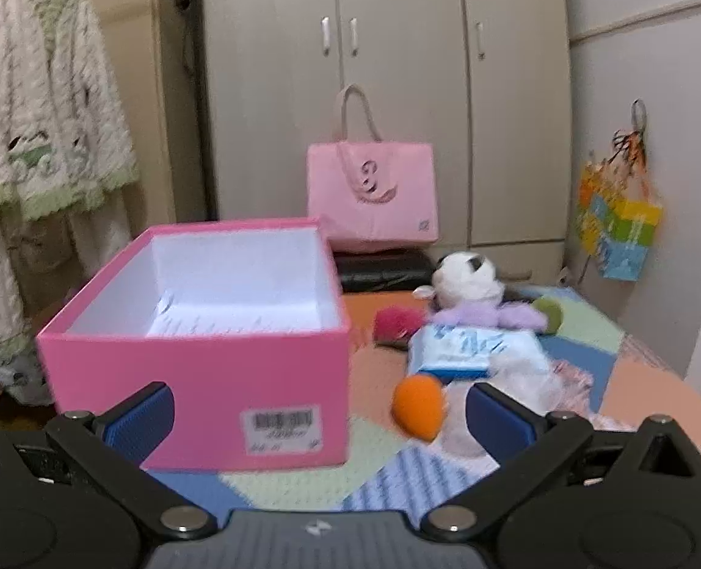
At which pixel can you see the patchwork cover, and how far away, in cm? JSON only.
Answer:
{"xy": [634, 368], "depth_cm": 40.7}

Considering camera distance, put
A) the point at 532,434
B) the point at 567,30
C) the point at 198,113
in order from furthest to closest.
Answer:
the point at 198,113, the point at 567,30, the point at 532,434

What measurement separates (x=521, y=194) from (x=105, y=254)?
1.248m

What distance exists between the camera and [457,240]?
1.305 meters

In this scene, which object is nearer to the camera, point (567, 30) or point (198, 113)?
point (567, 30)

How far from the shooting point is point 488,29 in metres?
1.096

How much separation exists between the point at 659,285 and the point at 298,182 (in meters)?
0.953

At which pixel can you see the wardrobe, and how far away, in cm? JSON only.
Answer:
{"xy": [390, 57], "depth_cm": 110.0}

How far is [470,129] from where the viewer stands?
119.4 centimetres

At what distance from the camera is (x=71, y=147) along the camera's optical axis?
93.3 cm

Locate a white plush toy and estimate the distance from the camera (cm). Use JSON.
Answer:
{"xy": [469, 285], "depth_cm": 50.1}

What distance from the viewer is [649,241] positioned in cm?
88.3

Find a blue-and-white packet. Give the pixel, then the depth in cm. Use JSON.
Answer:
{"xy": [463, 352], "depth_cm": 38.0}

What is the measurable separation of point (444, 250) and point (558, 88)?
61.5cm

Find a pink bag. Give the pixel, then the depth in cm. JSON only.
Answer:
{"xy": [372, 191], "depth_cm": 110.7}

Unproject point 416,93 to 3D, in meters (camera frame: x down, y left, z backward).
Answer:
(-0.513, -0.183, -1.142)

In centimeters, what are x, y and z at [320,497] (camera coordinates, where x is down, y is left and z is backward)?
(14.1, 1.8, -27.8)

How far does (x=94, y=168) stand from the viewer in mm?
1035

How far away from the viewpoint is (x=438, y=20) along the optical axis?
1.075 m

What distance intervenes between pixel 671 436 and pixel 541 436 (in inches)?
1.22

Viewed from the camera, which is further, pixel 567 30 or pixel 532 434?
pixel 567 30

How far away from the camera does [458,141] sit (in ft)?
3.946
